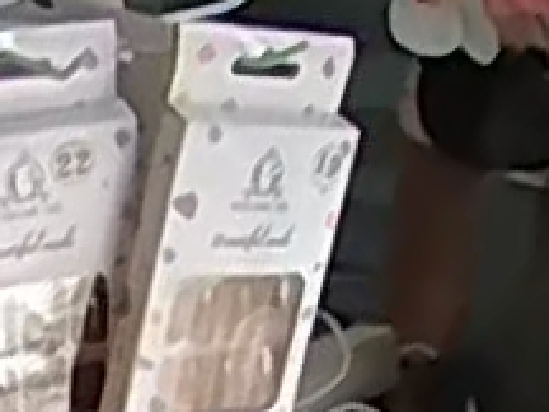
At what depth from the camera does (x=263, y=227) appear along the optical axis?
49.5cm

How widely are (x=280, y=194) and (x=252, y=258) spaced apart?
0.020 m

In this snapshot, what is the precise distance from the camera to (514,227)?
1.312 meters

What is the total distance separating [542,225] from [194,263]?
2.726 feet

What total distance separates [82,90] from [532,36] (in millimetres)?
814

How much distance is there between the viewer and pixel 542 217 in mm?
1281

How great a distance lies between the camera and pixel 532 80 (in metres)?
1.236

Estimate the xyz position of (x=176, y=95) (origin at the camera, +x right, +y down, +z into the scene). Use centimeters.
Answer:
(-2.7, -3.1, 47.1)

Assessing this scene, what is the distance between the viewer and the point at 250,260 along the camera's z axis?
49.6 cm

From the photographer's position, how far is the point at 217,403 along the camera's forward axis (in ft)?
1.673

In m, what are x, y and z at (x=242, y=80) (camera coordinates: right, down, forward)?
(-0.009, -0.036, 0.487)

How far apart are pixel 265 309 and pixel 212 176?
55mm

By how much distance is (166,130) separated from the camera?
47.1cm

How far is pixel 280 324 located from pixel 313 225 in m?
0.032

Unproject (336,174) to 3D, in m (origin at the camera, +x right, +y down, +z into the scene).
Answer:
(0.018, -0.009, 0.502)

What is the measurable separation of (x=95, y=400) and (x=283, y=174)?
0.087 meters

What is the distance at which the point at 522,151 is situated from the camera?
1.278 metres

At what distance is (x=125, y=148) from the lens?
473 mm
